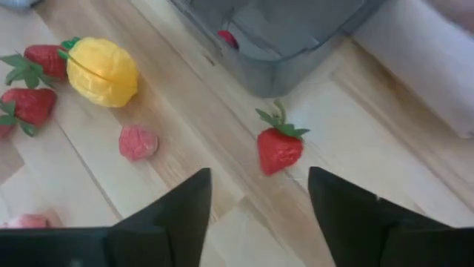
What is the current distance between the fingertips and the strawberry near (x=281, y=145) (m)? Format: JSON
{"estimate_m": 0.064}

